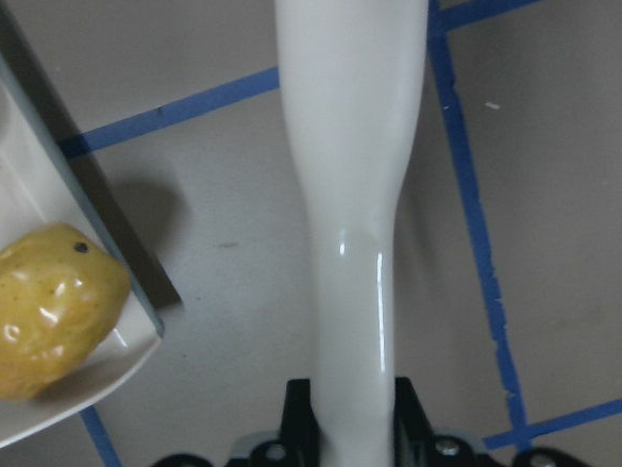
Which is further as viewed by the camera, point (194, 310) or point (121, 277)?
point (194, 310)

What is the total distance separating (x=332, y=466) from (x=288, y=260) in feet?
0.453

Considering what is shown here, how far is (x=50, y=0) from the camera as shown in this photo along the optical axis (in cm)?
22.8

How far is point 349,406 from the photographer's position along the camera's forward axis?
135mm

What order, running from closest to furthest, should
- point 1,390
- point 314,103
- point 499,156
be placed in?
point 314,103
point 1,390
point 499,156

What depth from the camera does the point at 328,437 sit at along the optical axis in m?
0.137

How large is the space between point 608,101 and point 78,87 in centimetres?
26.2

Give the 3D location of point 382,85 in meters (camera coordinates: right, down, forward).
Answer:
(0.019, -0.039, 0.131)

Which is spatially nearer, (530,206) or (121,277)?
(121,277)

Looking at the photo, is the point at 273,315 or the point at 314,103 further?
the point at 273,315

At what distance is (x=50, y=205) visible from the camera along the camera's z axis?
24.8 centimetres

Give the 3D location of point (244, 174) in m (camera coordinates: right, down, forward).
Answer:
(-0.034, -0.030, 0.252)

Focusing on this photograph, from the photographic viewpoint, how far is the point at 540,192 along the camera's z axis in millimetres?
258

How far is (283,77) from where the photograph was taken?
0.139 meters

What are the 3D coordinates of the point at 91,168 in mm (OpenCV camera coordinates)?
(-110, -33, 249)

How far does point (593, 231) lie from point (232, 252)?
19.3 cm

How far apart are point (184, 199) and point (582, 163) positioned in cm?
20.5

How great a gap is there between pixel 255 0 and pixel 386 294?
0.164 metres

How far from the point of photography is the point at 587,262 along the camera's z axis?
0.268 meters

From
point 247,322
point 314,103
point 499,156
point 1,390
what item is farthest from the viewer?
point 247,322

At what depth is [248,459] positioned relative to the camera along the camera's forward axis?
112 mm

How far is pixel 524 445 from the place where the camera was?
0.974ft

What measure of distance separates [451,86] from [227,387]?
7.96 inches
